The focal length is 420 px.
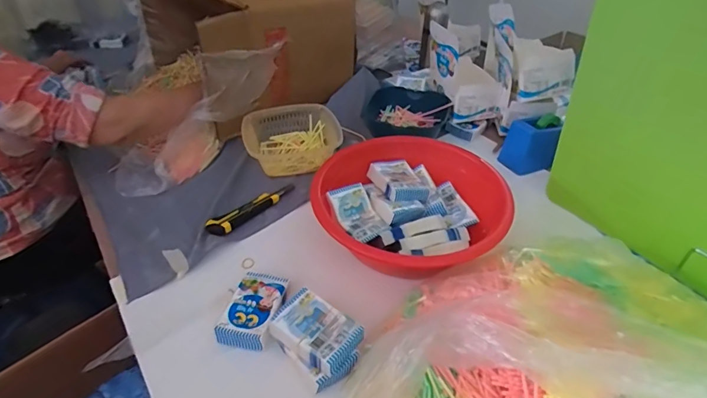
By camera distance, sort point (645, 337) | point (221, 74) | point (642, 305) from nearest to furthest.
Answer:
point (645, 337), point (642, 305), point (221, 74)

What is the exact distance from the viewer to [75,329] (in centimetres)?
66.8

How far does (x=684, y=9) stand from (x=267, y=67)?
702 millimetres

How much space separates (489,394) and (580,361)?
0.108 m

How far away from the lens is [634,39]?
0.575 meters

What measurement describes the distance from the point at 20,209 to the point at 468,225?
82.7 cm

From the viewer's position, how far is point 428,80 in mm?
1045

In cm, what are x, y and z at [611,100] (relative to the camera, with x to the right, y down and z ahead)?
(38.5, -14.8, 63.2)

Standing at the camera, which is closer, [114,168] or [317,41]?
[114,168]

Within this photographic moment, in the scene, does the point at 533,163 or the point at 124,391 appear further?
the point at 533,163

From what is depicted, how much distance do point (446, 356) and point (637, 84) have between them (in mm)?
475

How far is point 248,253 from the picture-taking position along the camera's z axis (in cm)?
68.8

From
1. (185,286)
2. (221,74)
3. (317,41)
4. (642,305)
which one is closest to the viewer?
(642,305)

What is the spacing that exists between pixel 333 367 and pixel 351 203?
0.269 m

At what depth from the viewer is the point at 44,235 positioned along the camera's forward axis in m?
0.844

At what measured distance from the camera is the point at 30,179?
81.2 cm

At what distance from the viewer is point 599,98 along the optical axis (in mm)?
639

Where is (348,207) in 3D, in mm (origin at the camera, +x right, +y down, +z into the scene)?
(-8, 14, 681)

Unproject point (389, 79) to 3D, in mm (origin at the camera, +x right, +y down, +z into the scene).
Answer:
(101, -332, 1172)

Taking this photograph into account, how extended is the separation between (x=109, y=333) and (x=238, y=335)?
26.9 centimetres

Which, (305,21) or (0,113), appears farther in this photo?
(305,21)

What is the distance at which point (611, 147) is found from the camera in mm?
661

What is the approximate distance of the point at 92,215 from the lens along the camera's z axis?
0.750 m
